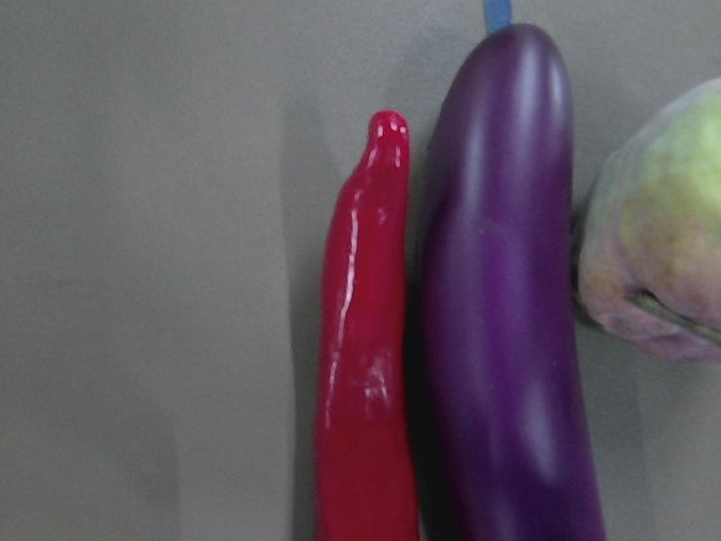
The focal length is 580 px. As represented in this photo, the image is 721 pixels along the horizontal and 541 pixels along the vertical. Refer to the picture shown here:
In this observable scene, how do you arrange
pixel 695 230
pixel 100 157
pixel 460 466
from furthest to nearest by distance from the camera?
pixel 100 157 > pixel 460 466 > pixel 695 230

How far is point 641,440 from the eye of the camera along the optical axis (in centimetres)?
18.9

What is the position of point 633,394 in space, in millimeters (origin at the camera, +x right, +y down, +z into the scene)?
(89, 41, 191)

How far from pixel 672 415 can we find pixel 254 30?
7.33 inches

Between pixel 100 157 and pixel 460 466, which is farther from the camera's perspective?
pixel 100 157

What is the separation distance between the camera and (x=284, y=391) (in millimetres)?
177

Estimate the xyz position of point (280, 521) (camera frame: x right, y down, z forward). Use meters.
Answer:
(-0.024, 0.076, 0.174)

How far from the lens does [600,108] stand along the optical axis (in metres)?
0.199

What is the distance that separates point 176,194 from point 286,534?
0.109 m

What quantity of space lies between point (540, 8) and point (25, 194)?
18.0 centimetres

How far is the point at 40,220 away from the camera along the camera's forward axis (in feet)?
0.568

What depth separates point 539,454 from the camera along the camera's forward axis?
0.478 feet

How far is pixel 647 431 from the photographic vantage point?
0.623 feet

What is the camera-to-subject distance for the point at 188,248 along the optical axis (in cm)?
17.8

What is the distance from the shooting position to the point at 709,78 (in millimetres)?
205

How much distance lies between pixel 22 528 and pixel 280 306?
97 mm

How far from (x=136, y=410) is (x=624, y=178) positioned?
0.496 ft

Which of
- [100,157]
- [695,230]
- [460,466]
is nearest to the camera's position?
[695,230]

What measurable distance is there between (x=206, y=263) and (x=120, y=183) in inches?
1.42

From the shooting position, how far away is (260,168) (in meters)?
0.182

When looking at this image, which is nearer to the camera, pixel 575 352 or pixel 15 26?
pixel 575 352

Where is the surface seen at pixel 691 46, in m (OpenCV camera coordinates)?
(0.118, -0.080, 0.205)
